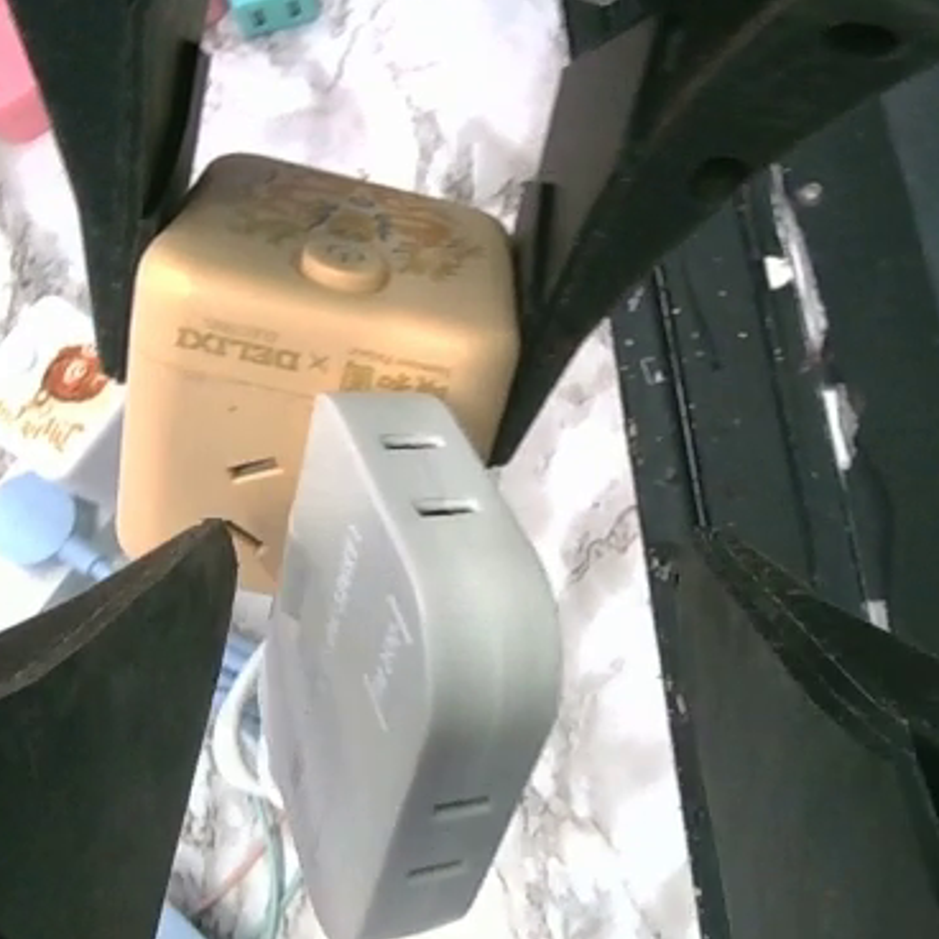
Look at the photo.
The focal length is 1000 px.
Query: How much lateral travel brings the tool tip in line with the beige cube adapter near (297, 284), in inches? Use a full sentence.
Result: The horizontal offset in the image from the tool tip to the beige cube adapter near (297, 284) is 0.9 in to the left.
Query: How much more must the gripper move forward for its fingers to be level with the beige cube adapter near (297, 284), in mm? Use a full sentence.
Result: For the fingertips to be even with the beige cube adapter near (297, 284), the arm must advance 27 mm.
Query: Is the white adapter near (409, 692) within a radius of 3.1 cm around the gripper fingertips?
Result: No
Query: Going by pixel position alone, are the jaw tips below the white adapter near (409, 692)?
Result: No.
